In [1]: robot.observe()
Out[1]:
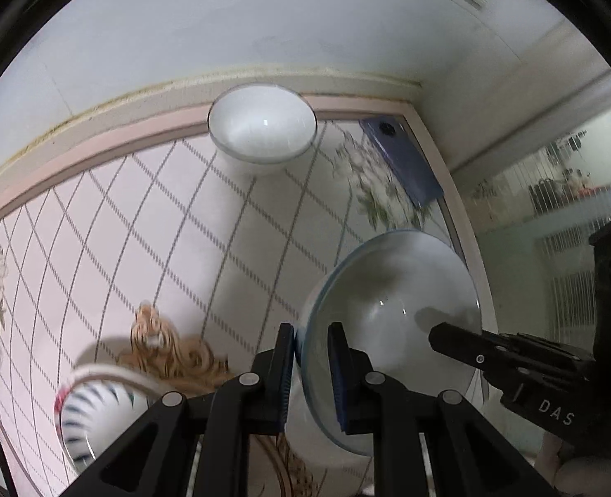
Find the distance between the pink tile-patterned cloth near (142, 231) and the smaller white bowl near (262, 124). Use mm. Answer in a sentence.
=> It comes to 187 millimetres.
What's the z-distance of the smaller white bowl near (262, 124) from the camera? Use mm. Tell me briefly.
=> Roughly 282 millimetres.
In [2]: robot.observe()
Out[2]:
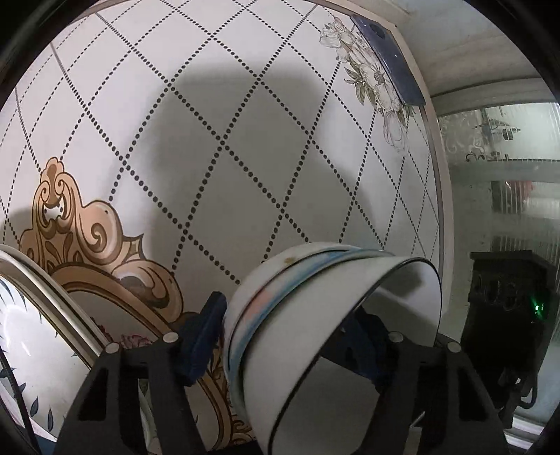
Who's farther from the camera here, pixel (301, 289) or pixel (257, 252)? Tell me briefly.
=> Looks like pixel (257, 252).
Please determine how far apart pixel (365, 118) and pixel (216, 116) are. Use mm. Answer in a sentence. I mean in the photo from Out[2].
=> It comes to 138 millimetres.
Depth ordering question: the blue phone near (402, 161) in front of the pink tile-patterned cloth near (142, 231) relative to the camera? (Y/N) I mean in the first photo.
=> N.
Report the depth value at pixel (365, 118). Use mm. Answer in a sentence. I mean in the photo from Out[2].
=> Its depth is about 172 millimetres.
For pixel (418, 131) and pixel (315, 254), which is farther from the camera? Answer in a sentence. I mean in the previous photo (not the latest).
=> Pixel (418, 131) lies farther out.
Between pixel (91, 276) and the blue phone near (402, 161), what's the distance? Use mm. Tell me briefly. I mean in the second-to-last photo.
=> roughly 426 millimetres
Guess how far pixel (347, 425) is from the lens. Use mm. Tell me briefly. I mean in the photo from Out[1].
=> Close to 60 millimetres.
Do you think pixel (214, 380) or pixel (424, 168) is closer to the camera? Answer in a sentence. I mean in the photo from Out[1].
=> Pixel (214, 380) is the nearer one.
